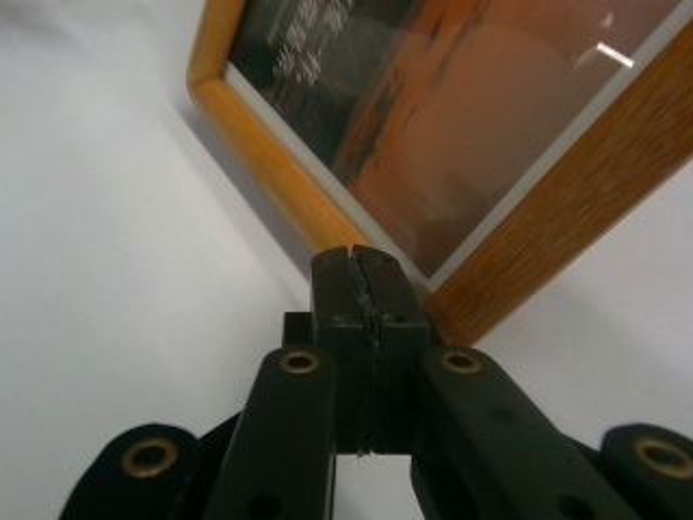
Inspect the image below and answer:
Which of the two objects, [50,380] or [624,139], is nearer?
[624,139]

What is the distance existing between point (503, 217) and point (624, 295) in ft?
0.25

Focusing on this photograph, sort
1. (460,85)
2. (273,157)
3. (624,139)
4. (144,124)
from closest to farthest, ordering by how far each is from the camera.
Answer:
(624,139) → (460,85) → (273,157) → (144,124)

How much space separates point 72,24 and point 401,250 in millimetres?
170

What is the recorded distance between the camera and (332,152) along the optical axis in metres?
0.12

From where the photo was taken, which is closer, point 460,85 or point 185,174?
point 460,85

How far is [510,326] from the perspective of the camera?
0.14 meters

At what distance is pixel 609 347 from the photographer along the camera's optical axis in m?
0.14

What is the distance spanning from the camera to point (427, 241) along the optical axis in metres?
0.10

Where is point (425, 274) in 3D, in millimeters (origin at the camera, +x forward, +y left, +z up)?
(95, -15, -3)

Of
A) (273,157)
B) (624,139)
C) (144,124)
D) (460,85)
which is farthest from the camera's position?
(144,124)

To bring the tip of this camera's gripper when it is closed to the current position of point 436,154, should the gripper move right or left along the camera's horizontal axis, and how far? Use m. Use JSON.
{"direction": "right", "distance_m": 0.019}

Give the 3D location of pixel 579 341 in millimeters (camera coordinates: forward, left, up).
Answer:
(137, -65, -23)

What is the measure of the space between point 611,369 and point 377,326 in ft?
0.30

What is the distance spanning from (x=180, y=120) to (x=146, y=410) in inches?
3.90

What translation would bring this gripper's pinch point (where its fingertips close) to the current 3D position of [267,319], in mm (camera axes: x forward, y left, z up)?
(15, 22, -10)

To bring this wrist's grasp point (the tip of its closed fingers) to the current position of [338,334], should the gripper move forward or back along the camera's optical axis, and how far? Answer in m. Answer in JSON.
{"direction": "back", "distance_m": 0.039}

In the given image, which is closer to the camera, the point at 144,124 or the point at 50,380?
the point at 50,380

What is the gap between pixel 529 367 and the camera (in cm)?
13.1

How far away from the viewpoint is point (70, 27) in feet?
0.58

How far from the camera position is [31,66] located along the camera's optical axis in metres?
0.16

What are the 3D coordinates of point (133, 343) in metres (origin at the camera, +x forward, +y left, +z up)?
(0.120, 0.056, -0.022)

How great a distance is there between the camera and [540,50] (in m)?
0.09

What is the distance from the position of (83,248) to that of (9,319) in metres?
0.03

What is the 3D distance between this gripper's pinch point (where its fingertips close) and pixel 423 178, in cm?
3.0

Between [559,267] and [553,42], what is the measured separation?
0.04m

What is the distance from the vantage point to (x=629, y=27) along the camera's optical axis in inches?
2.95
